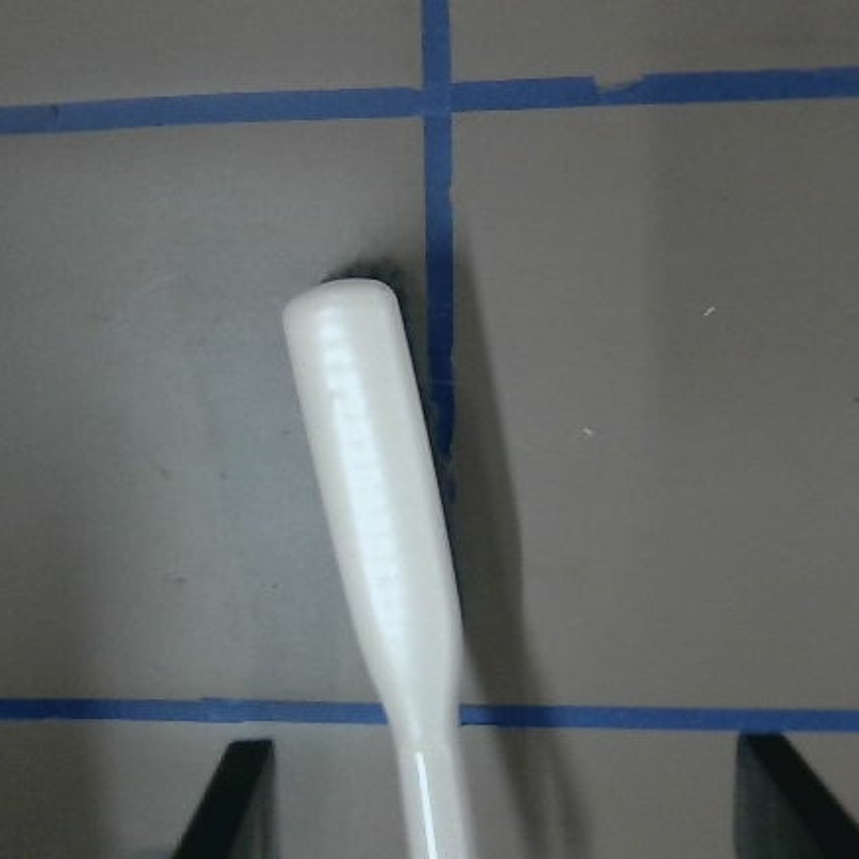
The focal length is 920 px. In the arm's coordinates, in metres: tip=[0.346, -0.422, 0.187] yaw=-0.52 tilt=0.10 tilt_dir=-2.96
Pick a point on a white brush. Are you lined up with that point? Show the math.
White brush: at (343, 328)
Where the gripper would land: (509, 507)
Gap right in the picture ≈ -0.051 m
Gap up in the picture ≈ 0.072 m
Picture right, in the arm's axes = (cos(yaw), sin(yaw)) = (cos(-0.52), sin(-0.52)) = (0.868, -0.497)
Picture up, in the arm's axes = (-sin(yaw), cos(yaw)) = (0.497, 0.868)
Move = gap right · picture right + gap up · picture up = -0.051 · (0.868, -0.497) + 0.072 · (0.497, 0.868) = (-0.008, 0.088) m
New position = tip + move = (0.346, -0.422) + (-0.008, 0.088) = (0.338, -0.334) m
Length of the move = √((-0.008)² + 0.088²) = 0.088 m
Lined up (within 0.02 m)? 0.088 ≥ 0.02, so no
